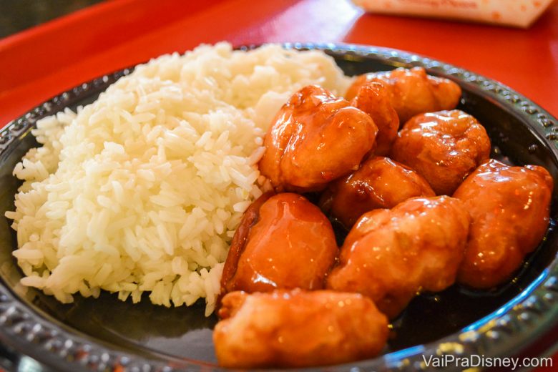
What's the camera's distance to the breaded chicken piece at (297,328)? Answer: 20 cm or so.
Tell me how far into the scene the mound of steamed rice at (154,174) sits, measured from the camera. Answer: Approximately 26 cm.
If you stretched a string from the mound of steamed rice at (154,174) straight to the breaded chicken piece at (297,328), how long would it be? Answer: My estimate is 9 cm.
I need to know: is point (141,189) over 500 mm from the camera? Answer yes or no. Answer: no
